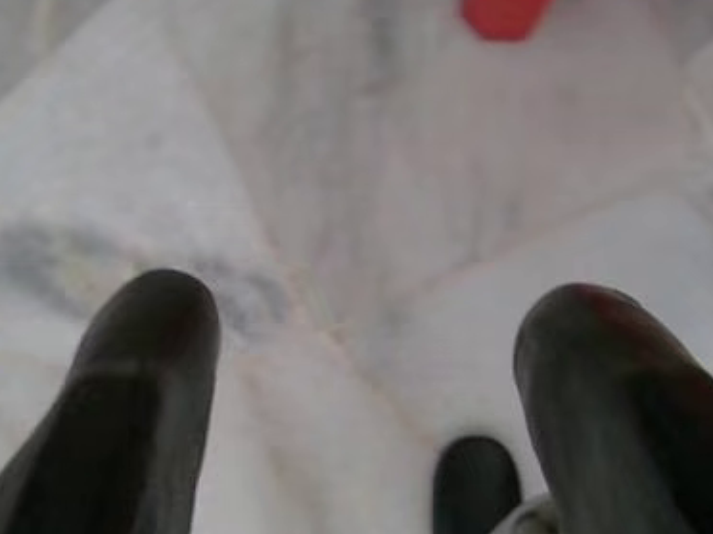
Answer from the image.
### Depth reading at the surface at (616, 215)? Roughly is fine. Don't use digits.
sixty-six centimetres

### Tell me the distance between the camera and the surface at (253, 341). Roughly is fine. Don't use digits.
sixty-five centimetres

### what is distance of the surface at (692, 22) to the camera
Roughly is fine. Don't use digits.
sixty-nine centimetres

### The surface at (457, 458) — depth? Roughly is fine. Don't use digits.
sixty-three centimetres

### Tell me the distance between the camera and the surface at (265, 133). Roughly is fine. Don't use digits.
sixty-eight centimetres

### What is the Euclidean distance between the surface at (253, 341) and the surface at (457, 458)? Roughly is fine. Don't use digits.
nineteen centimetres

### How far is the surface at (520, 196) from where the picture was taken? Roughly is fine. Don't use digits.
sixty-seven centimetres

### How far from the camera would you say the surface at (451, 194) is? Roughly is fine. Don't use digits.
sixty-seven centimetres

